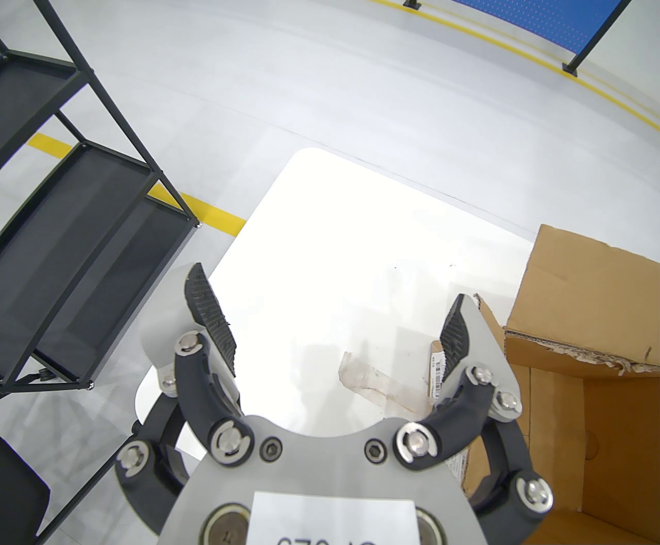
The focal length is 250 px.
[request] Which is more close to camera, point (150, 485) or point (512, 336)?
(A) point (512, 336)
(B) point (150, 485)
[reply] B
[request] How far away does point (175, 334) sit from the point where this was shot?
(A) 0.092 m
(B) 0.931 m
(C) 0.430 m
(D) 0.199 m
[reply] A
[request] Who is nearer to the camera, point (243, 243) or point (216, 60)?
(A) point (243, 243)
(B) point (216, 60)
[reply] A
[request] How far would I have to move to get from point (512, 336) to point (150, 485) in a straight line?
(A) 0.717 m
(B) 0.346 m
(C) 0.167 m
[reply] B
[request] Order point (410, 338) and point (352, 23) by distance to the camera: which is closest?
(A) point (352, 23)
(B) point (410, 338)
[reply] B
